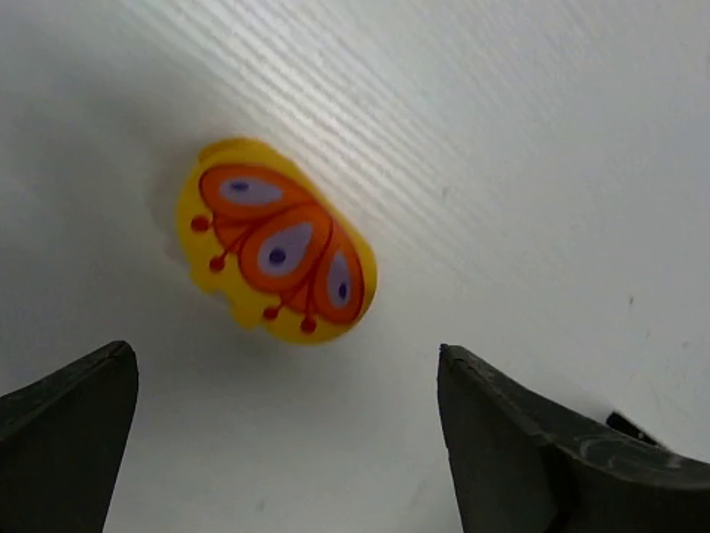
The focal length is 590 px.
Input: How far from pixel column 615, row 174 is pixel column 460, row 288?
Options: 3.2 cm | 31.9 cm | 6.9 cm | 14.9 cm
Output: 6.9 cm
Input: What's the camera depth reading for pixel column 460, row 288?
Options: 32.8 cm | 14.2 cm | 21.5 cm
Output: 21.5 cm
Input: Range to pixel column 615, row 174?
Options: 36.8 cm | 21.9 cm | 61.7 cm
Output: 21.9 cm
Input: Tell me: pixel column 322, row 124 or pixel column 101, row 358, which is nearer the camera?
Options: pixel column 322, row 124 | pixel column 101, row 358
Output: pixel column 101, row 358
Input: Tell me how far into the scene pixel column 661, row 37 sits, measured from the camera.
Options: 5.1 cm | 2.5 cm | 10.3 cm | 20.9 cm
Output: 20.9 cm
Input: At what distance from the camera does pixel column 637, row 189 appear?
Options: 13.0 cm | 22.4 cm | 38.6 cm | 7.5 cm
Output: 22.4 cm
